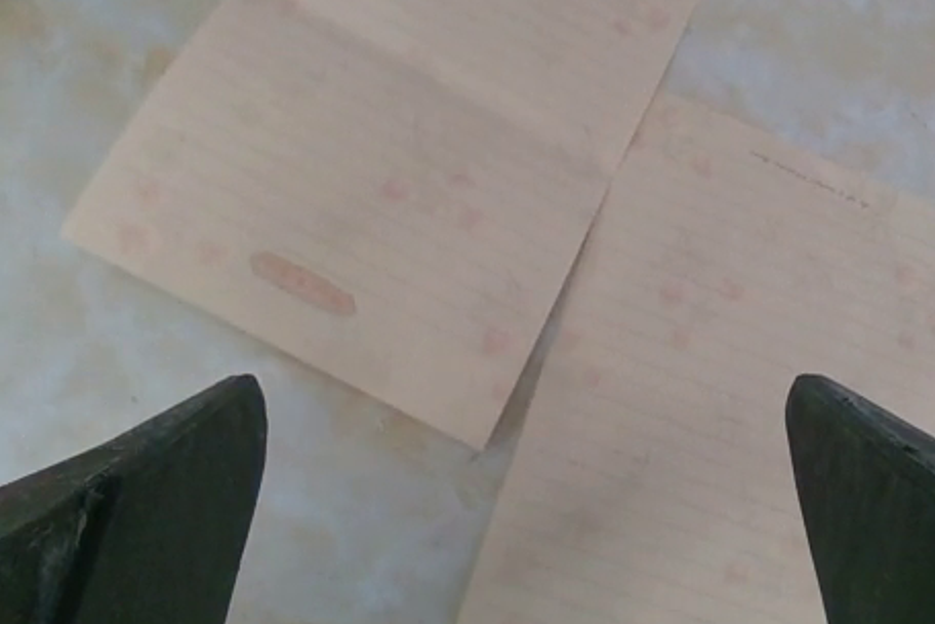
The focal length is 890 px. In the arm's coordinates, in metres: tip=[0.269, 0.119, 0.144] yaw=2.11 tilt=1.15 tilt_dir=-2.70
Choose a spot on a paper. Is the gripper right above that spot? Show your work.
Paper: pixel (347, 189)
Where the gripper would land: (440, 458)
Gap right in the picture ~ -0.033 m
Gap up in the picture ~ 0.084 m
Picture right, in the arm's axes = (cos(yaw), sin(yaw)) = (cos(2.11), sin(2.11)) = (-0.513, 0.858)
Picture up, in the arm's axes = (-sin(yaw), cos(yaw)) = (-0.858, -0.513)
Move = gap right * picture right + gap up * picture up = -0.033 * (-0.513, 0.858) + 0.084 * (-0.858, -0.513) = (-0.055, -0.071) m
New position = tip + move = (0.269, 0.119) + (-0.055, -0.071) = (0.214, 0.048) m
Distance to move = sqrt((-0.055)**2 + (-0.071)**2) = 0.090 m
Lined up (within 0.02 m)? 0.090 >= 0.02, so no
